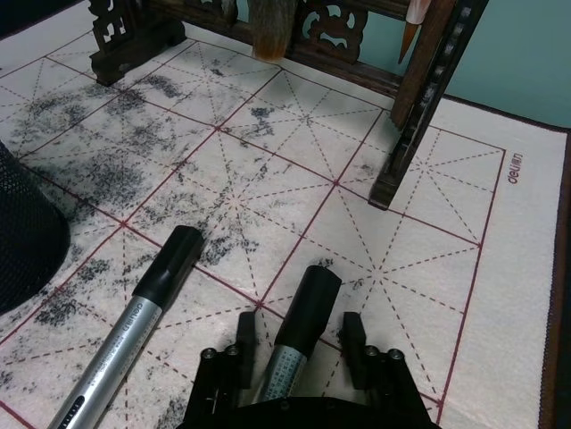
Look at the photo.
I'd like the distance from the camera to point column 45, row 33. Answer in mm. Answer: The camera is 341 millimetres from point column 45, row 33.
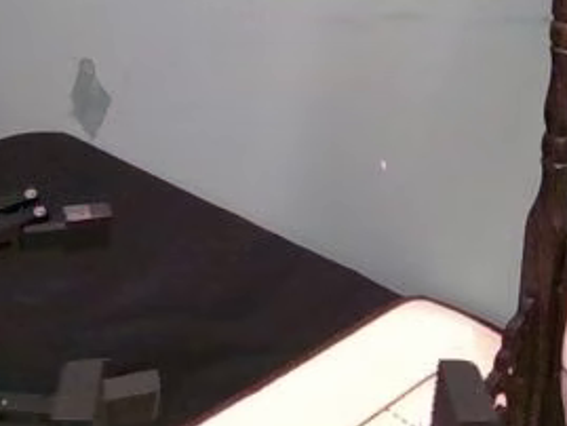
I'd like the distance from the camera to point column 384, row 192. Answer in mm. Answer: The camera is 502 millimetres from point column 384, row 192.
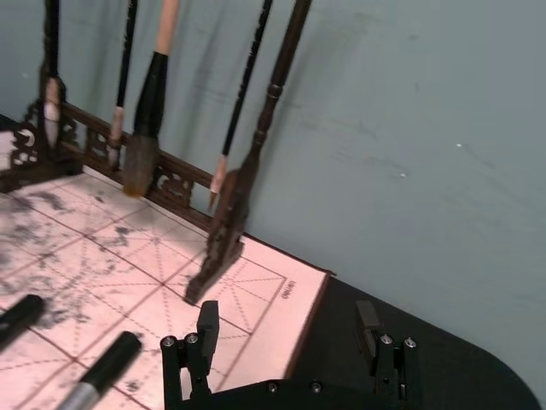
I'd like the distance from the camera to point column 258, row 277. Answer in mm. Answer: The camera is 378 millimetres from point column 258, row 277.
